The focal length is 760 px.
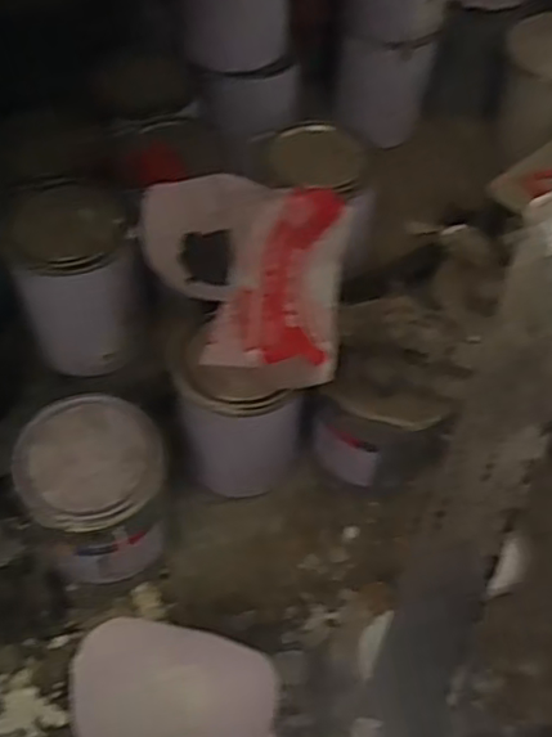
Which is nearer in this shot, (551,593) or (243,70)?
(551,593)

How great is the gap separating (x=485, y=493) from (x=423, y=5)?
0.622 metres

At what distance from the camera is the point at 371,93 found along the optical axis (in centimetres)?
80.7

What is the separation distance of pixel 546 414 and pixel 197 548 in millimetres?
416

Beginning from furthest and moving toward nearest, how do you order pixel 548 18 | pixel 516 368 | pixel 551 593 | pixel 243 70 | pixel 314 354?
pixel 548 18 → pixel 243 70 → pixel 551 593 → pixel 314 354 → pixel 516 368

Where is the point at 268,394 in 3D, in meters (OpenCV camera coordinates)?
(-0.006, 0.019, 0.554)

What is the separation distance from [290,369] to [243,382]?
4.0 centimetres

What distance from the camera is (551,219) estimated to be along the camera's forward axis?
254mm

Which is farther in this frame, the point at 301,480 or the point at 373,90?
the point at 373,90

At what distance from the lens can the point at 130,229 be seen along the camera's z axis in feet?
1.949

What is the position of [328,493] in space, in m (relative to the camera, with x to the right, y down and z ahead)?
(0.045, 0.107, 0.645)

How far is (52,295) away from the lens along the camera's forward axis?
621 millimetres

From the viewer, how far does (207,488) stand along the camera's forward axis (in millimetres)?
648

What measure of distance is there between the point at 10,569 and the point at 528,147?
645 mm

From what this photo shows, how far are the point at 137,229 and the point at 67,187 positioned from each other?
2.72 inches

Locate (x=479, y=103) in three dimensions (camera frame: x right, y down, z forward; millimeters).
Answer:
(224, -292, 856)

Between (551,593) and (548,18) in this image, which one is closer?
(551,593)

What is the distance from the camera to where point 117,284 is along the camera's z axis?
621 mm

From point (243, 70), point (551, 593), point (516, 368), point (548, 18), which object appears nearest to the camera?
point (516, 368)

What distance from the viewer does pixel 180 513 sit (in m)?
0.640

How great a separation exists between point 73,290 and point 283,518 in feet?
0.852

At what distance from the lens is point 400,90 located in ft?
2.631

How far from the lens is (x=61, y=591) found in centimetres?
60.3
